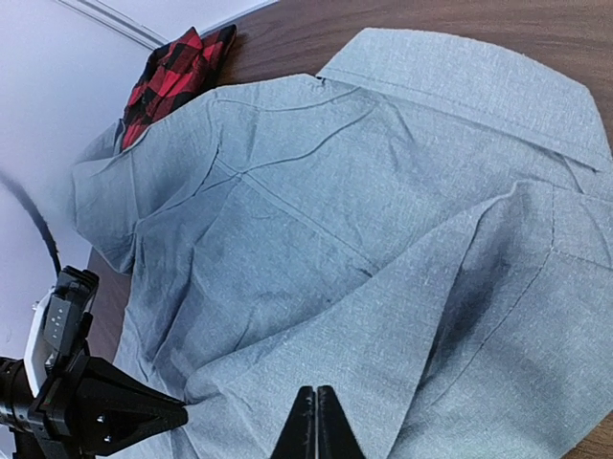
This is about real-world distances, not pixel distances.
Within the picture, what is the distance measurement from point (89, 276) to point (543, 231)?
0.24 metres

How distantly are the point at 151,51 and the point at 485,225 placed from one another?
701 mm

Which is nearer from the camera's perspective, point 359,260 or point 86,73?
point 359,260

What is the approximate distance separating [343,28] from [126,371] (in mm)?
417

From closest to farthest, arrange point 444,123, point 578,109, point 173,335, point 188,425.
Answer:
1. point 578,109
2. point 444,123
3. point 188,425
4. point 173,335

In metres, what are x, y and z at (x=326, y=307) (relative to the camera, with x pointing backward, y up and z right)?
(-0.173, -0.043, 0.008)

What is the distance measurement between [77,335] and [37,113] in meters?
0.52

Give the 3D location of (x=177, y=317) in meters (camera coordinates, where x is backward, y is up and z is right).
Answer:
(-0.261, -0.079, -0.117)

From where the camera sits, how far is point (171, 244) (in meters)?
0.26

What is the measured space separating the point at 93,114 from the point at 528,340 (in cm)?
70.2

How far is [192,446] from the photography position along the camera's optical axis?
0.19 metres

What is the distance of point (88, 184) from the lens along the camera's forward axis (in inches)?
13.10

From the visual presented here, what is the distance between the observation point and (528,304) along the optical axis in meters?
0.10

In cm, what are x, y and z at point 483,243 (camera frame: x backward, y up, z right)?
(-11.6, -0.6, 6.8)

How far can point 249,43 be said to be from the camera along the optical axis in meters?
0.32

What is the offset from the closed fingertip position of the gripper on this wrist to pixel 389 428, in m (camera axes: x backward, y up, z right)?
(-0.025, -0.031, 0.031)

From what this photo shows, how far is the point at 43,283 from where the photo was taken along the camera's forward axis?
0.48m

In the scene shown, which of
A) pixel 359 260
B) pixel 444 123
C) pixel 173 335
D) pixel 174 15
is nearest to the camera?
pixel 444 123

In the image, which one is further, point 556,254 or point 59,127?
point 59,127

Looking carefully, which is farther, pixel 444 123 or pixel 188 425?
pixel 188 425

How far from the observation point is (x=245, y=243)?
0.23m

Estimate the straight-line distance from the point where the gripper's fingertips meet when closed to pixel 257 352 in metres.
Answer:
0.10

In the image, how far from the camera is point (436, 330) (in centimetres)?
12.0

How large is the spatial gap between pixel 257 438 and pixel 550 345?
0.543 ft

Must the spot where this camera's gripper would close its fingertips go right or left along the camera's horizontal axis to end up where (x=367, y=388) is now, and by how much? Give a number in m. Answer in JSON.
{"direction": "right", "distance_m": 0.023}

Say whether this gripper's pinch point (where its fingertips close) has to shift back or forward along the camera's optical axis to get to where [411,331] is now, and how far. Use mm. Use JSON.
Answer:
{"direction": "forward", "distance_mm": 33}

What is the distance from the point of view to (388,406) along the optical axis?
0.394 feet
